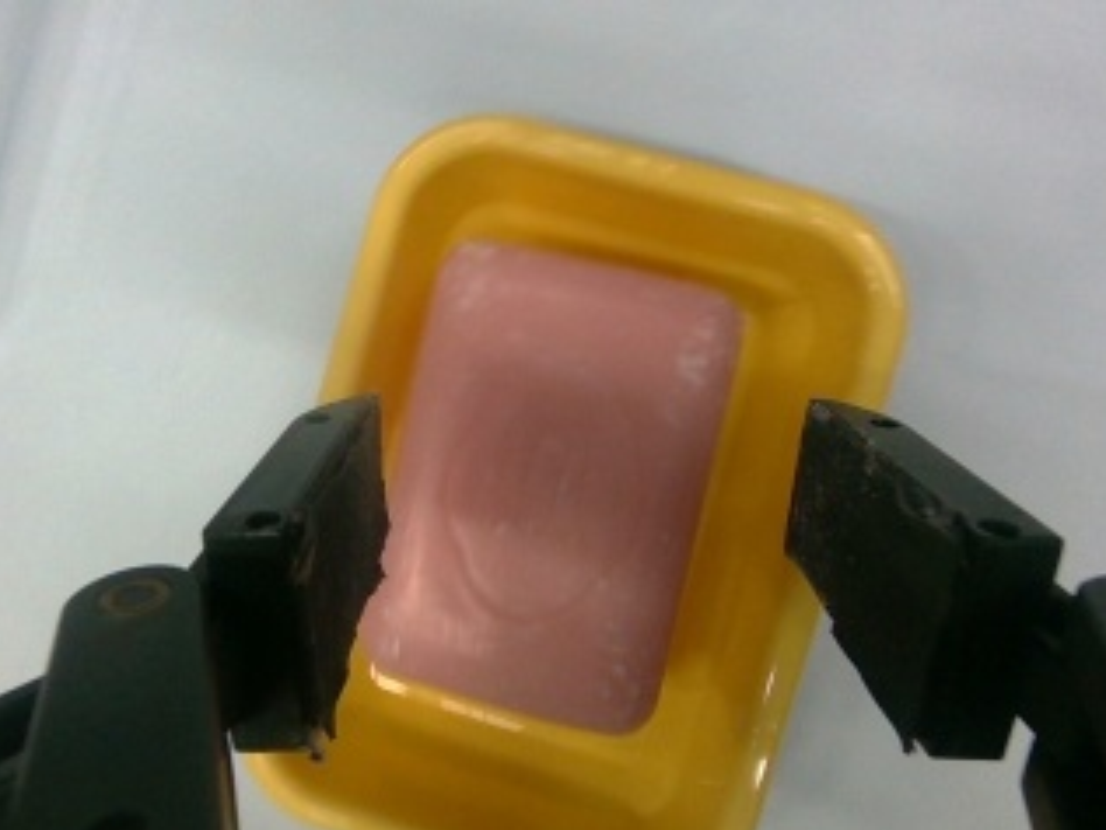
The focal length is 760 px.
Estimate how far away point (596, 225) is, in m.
0.142
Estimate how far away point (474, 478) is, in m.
0.125
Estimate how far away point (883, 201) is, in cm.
15.8
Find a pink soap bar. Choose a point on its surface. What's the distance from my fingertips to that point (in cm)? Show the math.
Where the fingertips would meet: at (572, 478), depth ≈ 11.2 cm
Pink soap bar: at (579, 348), depth ≈ 12.3 cm
Forward = object depth - fingertip depth = 12.3 - 11.2 = 1.1 cm
Right of the fingertips ≈ 0.2 cm
Down from the fingertips ≈ -2.0 cm
Total distance = √(forward² + right² + down²) = √(1.1² + 0.2² + (-2.0)²) = 2.3 cm
